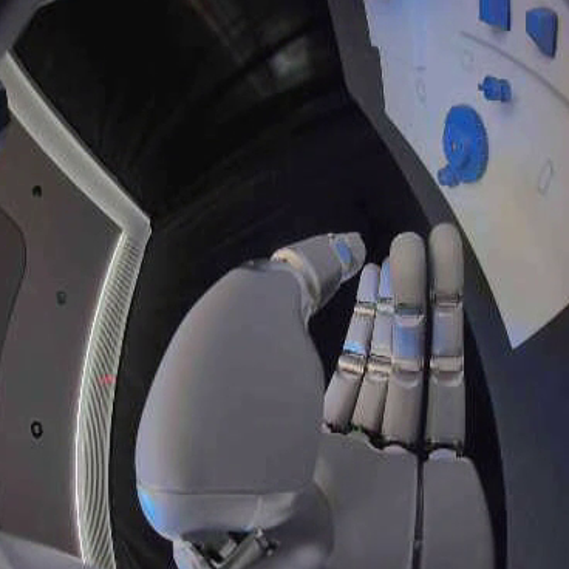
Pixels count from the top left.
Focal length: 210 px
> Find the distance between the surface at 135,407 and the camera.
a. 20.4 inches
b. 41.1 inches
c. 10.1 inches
b.
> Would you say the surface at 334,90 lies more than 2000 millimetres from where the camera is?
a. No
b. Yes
a.
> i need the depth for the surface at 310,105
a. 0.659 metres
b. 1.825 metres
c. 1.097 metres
c.
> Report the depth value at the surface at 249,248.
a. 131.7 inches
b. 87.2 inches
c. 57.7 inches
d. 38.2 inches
d.
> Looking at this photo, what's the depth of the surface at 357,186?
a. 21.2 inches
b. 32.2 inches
b.
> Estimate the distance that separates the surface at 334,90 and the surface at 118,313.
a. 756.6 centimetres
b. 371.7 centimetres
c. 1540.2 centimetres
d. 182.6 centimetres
d.
